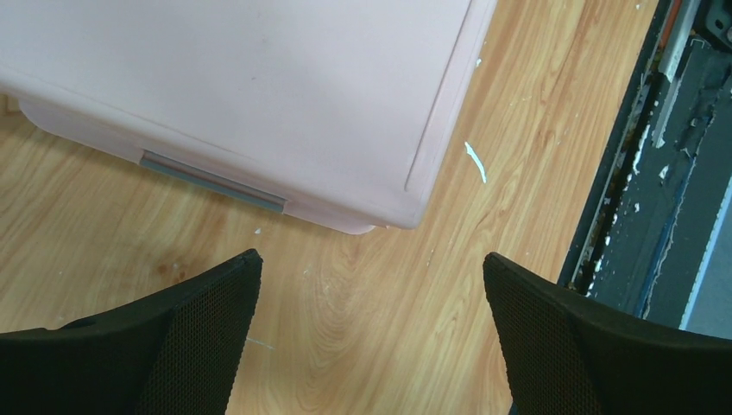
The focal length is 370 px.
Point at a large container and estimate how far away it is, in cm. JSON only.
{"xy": [283, 99], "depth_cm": 15.1}
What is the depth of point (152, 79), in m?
0.137
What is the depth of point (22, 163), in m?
0.193
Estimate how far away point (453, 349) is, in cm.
28.1
